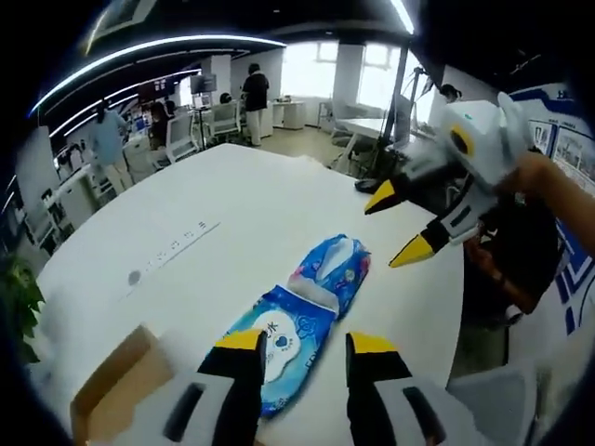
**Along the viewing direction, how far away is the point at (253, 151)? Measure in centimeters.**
~80.9 centimeters

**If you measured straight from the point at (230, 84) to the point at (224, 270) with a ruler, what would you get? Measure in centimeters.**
~608.2 centimeters

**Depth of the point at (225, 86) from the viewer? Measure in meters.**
~3.789 meters

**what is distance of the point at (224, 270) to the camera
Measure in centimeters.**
~34.1 centimeters

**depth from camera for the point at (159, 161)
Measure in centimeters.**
~166.4 centimeters

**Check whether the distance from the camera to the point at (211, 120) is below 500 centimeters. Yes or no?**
yes

